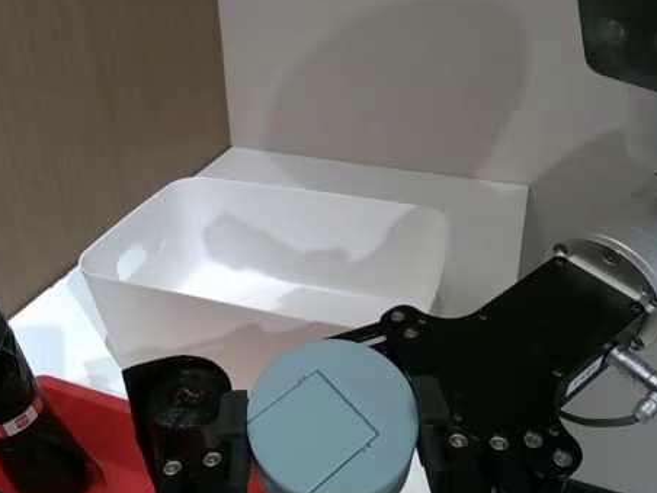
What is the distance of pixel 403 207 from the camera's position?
0.57m

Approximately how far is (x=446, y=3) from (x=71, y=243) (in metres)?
0.56

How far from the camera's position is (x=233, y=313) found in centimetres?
43.2

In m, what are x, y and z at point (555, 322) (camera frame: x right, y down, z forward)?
(0.090, 0.030, 0.232)

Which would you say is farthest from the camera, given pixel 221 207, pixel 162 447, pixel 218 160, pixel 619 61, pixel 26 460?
pixel 218 160

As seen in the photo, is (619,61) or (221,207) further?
(221,207)

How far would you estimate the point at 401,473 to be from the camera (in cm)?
16.5

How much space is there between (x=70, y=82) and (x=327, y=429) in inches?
22.75

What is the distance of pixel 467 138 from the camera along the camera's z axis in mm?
813

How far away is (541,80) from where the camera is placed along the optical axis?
74.2 centimetres

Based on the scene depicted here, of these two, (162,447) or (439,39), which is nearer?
(162,447)

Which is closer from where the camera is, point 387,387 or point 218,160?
point 387,387

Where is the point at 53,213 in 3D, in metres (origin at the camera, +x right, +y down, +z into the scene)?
(-0.309, -0.037, 0.629)

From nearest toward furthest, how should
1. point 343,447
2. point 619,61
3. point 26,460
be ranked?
1. point 343,447
2. point 619,61
3. point 26,460

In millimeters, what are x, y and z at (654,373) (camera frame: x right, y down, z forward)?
(124, 48, 223)

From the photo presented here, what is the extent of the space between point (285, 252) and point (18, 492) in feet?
1.09

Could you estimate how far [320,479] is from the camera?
16.3cm

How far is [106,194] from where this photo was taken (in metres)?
0.71

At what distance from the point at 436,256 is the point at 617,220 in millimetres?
323

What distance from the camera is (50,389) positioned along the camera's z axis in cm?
41.7

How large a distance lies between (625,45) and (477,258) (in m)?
0.51

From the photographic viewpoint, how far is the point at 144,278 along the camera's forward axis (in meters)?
0.58

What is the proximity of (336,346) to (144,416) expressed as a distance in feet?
0.50
